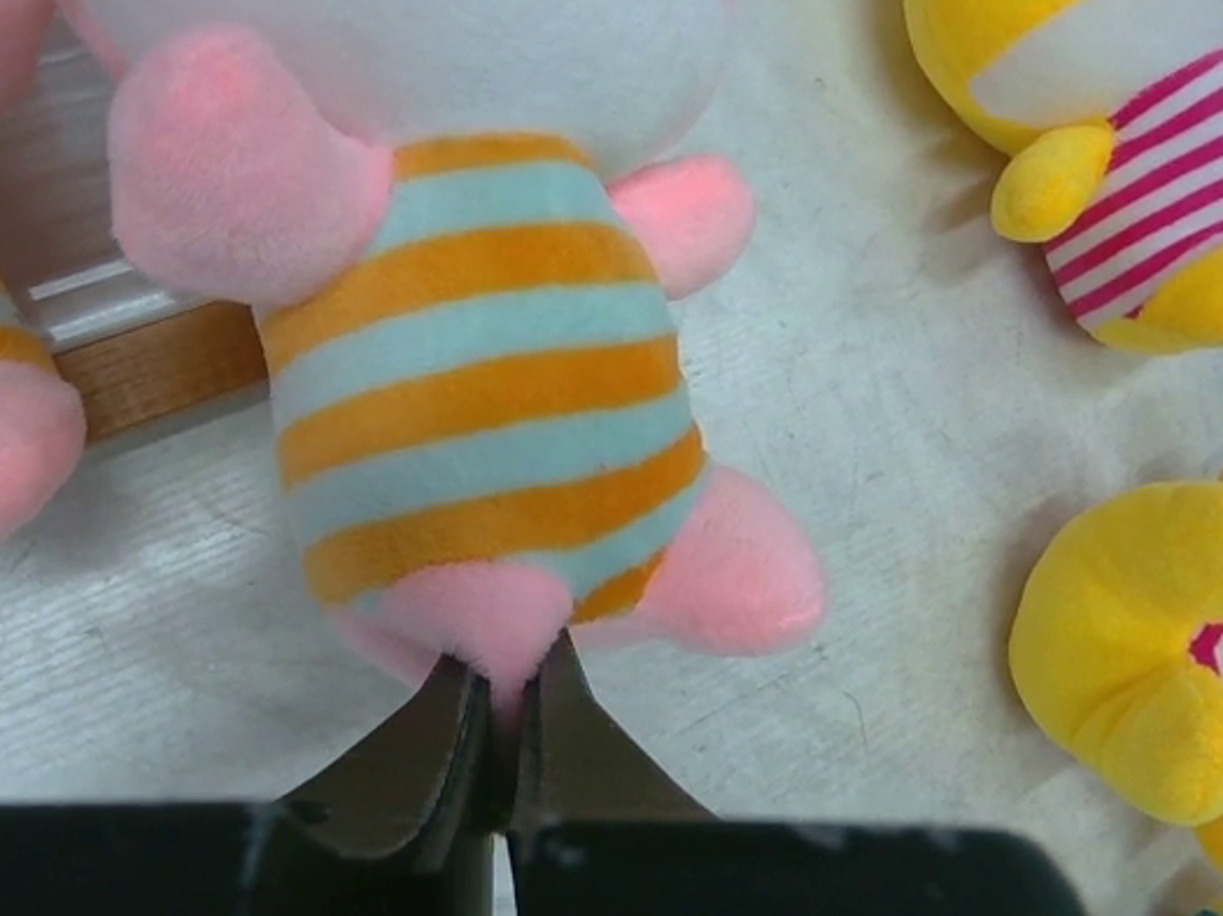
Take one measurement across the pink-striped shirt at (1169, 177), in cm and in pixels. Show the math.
Actual size ≈ 5.0 cm
Edges: (1131, 100), (1206, 252)
Apparent size = √((1206 - 1131)² + (252 - 100)²) = 169 px
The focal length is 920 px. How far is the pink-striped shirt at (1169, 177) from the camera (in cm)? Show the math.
Depth = focal length · actual size / apparent size = 920 · 5.0 / 169 = 27.2 cm
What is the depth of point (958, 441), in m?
0.304
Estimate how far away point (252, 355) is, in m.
0.208
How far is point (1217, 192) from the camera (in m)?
0.264
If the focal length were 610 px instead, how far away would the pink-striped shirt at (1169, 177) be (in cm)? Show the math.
Depth = focal length · actual size / apparent size = 610 · 5.0 / 169 = 18.0 cm
